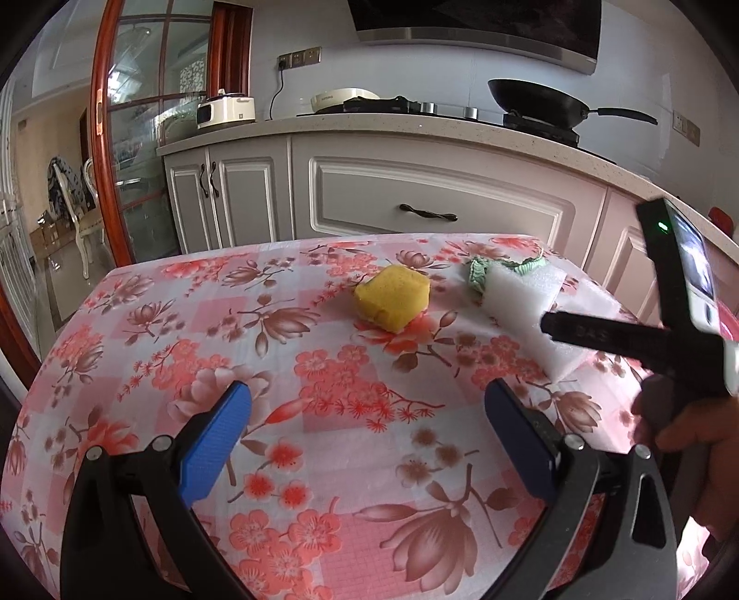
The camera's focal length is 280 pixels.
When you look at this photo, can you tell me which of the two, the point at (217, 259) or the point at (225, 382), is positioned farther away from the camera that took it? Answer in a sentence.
I think the point at (217, 259).
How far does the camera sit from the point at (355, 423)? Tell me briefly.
Close to 0.17 m.
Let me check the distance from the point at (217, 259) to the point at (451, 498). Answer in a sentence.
That's roughly 0.39 m.
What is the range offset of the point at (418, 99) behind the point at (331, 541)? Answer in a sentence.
My estimate is 0.78 m.
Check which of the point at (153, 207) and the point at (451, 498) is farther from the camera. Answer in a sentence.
I'd go with the point at (153, 207).
